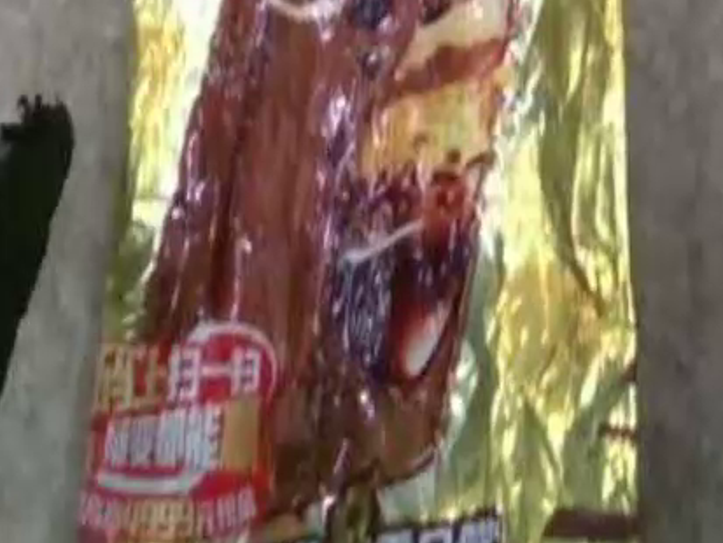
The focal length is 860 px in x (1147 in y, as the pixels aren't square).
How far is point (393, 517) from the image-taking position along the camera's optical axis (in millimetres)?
108

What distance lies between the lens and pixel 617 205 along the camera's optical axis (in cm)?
10.2

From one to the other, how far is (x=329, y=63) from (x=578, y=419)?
0.046 m

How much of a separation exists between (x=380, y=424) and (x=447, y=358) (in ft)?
0.035

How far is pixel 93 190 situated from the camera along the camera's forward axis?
5.13 inches

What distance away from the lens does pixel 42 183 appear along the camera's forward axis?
0.113 metres

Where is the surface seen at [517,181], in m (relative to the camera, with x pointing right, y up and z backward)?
(0.019, 0.009, -0.105)

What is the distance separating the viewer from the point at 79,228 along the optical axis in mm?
130

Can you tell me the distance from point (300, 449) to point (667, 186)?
57mm

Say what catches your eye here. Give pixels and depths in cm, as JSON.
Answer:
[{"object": "wrapper", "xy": [387, 119], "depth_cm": 11.1}]

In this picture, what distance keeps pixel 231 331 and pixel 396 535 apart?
0.029 meters

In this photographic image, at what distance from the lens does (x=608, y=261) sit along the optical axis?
102 millimetres

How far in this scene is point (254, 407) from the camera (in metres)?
0.113

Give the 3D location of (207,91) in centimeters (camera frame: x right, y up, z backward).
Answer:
(-2.2, 1.9, -11.8)

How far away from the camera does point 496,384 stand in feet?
0.345
